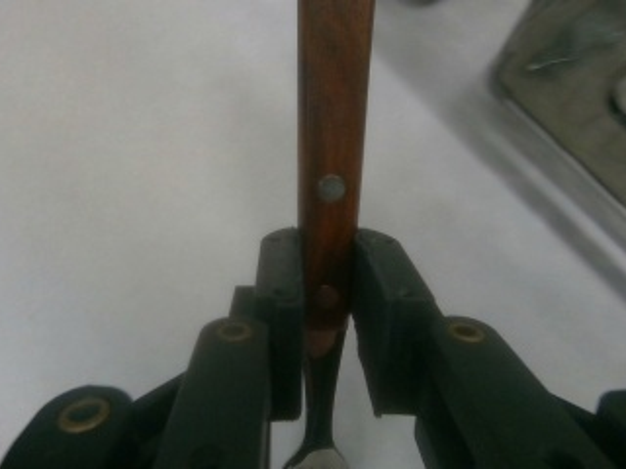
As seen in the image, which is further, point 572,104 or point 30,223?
point 30,223

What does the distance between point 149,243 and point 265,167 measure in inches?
2.11

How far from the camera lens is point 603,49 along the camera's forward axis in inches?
4.61

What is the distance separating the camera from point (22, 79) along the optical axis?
0.573 ft

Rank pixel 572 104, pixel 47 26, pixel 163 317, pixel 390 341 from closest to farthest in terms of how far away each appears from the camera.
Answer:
pixel 390 341 < pixel 572 104 < pixel 163 317 < pixel 47 26

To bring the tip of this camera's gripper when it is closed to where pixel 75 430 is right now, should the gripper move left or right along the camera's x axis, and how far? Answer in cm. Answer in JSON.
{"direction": "left", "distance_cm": 3.2}

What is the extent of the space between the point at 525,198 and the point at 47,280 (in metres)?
0.183

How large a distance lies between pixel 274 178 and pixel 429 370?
0.355 ft

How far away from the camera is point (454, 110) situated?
0.530ft

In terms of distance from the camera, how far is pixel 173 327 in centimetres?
15.6

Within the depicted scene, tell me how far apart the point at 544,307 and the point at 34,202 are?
0.649 ft

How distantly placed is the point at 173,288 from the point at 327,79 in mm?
110

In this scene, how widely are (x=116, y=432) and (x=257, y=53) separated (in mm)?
153

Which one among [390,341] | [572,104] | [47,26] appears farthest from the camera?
[47,26]

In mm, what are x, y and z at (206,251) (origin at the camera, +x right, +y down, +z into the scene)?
(-41, 6, 160)

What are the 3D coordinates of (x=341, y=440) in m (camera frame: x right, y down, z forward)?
(0.010, 0.072, 0.148)

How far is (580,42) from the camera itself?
0.395 ft

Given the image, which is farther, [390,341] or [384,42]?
[384,42]

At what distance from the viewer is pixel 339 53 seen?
76mm

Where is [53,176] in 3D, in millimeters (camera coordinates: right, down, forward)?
(-106, -24, 168)

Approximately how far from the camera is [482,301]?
0.498ft

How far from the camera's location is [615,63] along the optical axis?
11.6 centimetres

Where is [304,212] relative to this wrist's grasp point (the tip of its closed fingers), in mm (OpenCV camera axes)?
(-4, -11, -28)

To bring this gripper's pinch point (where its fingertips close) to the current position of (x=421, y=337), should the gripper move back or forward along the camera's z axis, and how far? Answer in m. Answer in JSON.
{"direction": "back", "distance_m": 0.042}

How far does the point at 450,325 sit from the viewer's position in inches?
2.78

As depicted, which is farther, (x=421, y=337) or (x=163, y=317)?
(x=163, y=317)

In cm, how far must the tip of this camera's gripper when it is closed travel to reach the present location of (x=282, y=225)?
5.0
